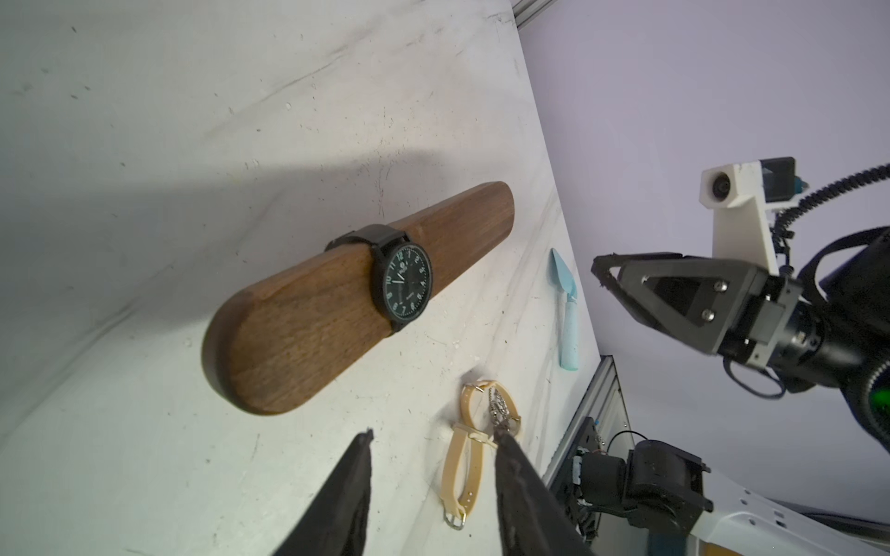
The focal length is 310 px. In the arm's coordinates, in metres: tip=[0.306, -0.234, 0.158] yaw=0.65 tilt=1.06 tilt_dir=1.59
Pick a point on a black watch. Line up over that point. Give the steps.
Black watch: at (403, 269)
Where the gripper would land: (267, 418)
Gap right in the image ≈ 0.023 m
Gap up in the image ≈ 0.072 m
Image right, in the arm's axes = (cos(yaw), sin(yaw)) = (cos(0.65), sin(0.65)) = (0.796, 0.605)
Image up, in the arm's axes = (-sin(yaw), cos(yaw)) = (-0.605, 0.796)
Move = gap right × image right + gap up × image up = 0.023 × (0.796, 0.605) + 0.072 × (-0.605, 0.796) = (-0.025, 0.071) m
Target = tip + move = (0.306, -0.234) + (-0.025, 0.071) = (0.281, -0.163) m
Length of the move = √((-0.025)² + 0.071²) = 0.075 m
Lined up before moving (within 0.02 m)? 0.075 ≥ 0.02, so no
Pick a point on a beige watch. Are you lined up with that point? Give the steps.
Beige watch: at (502, 408)
Where the gripper would land: (267, 418)
Gap right in the image ≈ 0.242 m
Gap up in the image ≈ -0.007 m (measured parallel to the ground, though from here the point appears above the landing spot)
Image right, in the arm's axes = (cos(yaw), sin(yaw)) = (cos(0.65), sin(0.65)) = (0.796, 0.605)
Image up, in the arm's axes = (-sin(yaw), cos(yaw)) = (-0.605, 0.796)
Move = gap right × image right + gap up × image up = 0.242 × (0.796, 0.605) + (-0.007) × (-0.605, 0.796) = (0.197, 0.141) m
Target = tip + move = (0.306, -0.234) + (0.197, 0.141) = (0.503, -0.093) m
Length of the move = √(0.197² + 0.141²) = 0.242 m
Lined up (within 0.02 m)? 0.242 ≥ 0.02, so no
